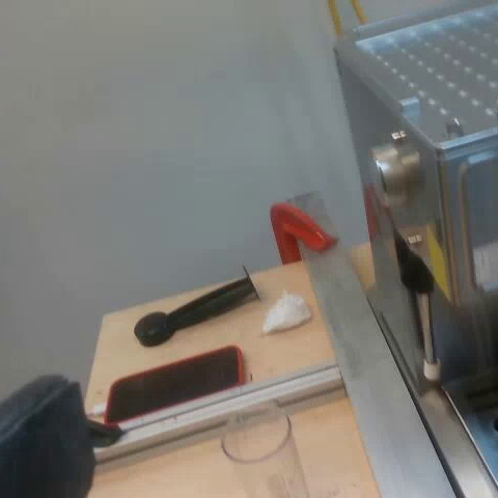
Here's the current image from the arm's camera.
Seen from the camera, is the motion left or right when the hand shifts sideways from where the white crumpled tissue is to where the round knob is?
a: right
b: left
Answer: a
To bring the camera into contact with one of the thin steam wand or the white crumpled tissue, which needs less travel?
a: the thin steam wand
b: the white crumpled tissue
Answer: a
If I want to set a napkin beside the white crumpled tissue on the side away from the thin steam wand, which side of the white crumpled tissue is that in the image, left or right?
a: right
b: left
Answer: b
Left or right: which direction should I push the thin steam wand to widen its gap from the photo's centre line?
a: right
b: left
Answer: a
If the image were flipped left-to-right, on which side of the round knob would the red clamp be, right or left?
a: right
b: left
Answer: a
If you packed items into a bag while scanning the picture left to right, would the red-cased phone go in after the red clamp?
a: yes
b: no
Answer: b
